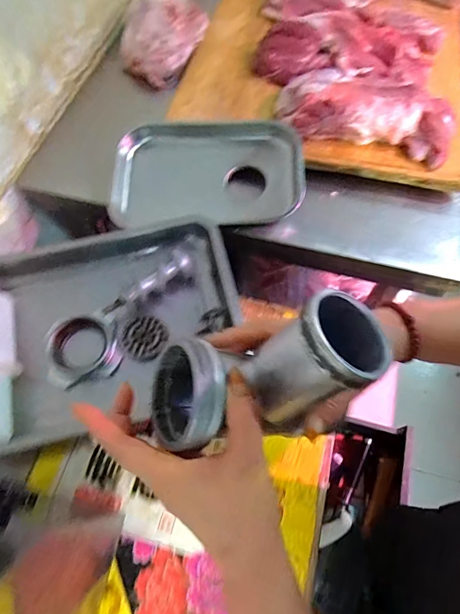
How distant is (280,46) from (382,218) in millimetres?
382

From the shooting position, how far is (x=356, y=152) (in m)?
0.669

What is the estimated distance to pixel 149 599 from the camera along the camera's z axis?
444mm

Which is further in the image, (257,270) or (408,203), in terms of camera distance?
(257,270)

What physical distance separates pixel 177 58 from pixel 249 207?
1.200 ft

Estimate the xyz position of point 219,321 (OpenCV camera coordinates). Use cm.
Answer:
(-1.6, 2.1, 58.0)

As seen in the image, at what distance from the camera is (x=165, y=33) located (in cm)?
80.0

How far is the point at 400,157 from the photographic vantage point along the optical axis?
0.655m

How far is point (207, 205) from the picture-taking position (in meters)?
0.734

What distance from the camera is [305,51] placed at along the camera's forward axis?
0.728 metres

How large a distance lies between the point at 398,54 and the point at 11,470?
0.941 m

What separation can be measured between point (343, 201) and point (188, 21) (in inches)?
21.17

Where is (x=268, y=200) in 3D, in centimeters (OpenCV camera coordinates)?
(6.8, -18.7, 68.7)

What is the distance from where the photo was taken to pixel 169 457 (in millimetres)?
268

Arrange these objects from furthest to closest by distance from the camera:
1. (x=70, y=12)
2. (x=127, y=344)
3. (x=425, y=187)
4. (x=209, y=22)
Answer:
(x=209, y=22), (x=70, y=12), (x=425, y=187), (x=127, y=344)

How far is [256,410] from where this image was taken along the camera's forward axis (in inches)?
10.43

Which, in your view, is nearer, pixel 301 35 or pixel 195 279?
pixel 195 279

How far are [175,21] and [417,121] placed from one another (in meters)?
0.549

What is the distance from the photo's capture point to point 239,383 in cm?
27.4

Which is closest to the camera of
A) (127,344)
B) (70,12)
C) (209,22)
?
(127,344)

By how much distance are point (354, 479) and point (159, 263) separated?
58.2 cm

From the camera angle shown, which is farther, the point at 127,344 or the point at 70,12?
the point at 70,12

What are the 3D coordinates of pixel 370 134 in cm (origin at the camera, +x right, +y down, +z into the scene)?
(23.7, -29.1, 65.7)
